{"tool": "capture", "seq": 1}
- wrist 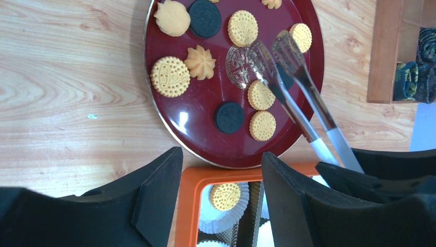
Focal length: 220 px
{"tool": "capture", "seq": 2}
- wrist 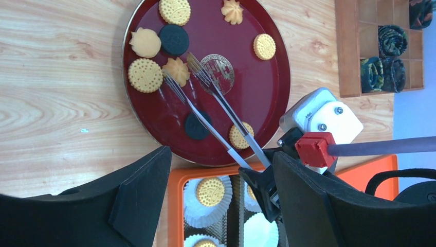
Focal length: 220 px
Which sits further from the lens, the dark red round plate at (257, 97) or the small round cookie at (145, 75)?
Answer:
the dark red round plate
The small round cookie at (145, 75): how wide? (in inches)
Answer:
around 1.8in
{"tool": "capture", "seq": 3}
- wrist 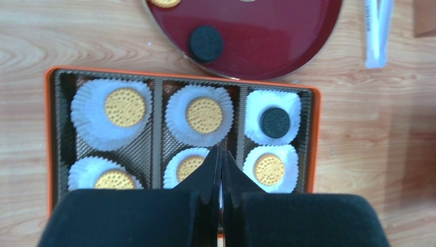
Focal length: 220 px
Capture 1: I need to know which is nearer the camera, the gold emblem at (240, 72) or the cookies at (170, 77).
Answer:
the cookies
